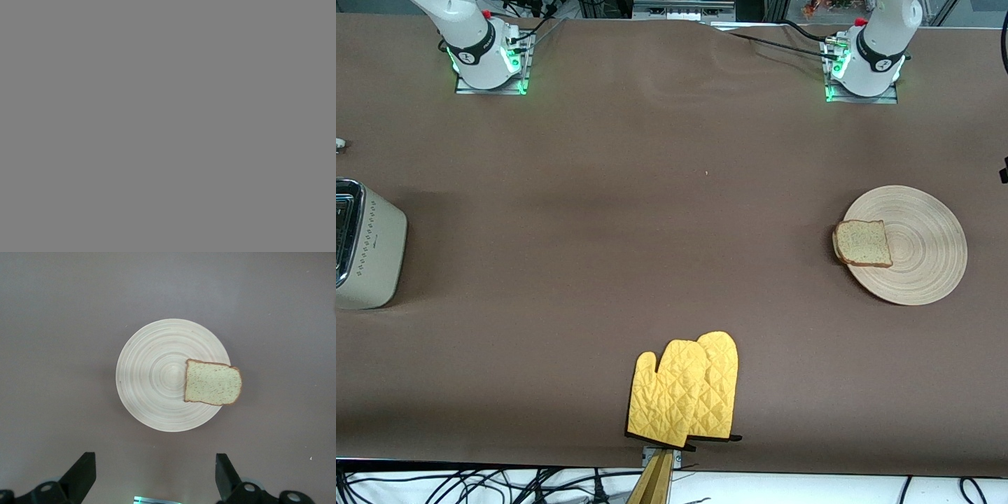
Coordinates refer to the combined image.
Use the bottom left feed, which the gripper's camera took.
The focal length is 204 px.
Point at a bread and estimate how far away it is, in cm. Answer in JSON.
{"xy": [213, 383], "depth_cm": 51.9}
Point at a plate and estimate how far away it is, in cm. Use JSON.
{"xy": [152, 378], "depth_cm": 55.4}
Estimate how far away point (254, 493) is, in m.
0.099
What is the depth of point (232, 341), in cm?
54.0
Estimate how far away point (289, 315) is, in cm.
52.1
